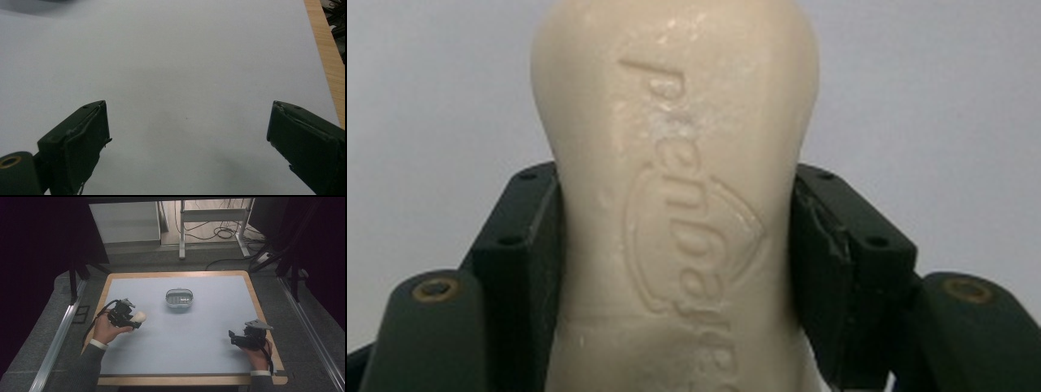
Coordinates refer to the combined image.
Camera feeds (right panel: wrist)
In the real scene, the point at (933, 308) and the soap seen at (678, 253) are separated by 1.4in, point to point.
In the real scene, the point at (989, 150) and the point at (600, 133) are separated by 6.9in, point to point.
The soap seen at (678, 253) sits 3.3in from the camera.
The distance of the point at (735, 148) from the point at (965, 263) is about 5.8in.
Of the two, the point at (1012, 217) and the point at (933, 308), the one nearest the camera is the point at (933, 308).
